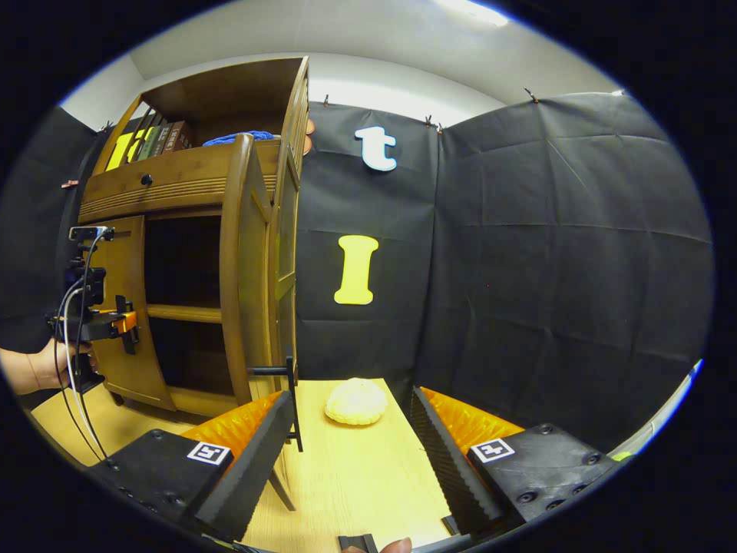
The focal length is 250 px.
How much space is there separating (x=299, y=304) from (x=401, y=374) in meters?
0.65

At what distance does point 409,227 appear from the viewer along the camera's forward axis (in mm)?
1077

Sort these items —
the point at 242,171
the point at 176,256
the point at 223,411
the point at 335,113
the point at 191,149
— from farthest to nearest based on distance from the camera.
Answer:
the point at 335,113 → the point at 176,256 → the point at 223,411 → the point at 191,149 → the point at 242,171

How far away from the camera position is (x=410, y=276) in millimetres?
1098

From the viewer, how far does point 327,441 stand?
1.635 feet

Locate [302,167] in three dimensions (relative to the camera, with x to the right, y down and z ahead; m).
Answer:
(-0.272, -0.536, 0.929)

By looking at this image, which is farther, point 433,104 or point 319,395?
point 433,104

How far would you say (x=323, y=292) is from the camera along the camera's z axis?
1002mm

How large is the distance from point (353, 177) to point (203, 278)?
76.5 centimetres

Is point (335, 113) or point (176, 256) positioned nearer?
point (176, 256)

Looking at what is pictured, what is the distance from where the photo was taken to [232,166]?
0.13 m

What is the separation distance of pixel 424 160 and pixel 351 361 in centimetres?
115.8

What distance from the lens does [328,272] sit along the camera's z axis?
1000 mm

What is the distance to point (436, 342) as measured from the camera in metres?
1.04

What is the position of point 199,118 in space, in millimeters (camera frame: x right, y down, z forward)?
(-649, -726, 598)

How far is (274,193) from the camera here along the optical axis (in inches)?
15.42

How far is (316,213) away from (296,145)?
425mm
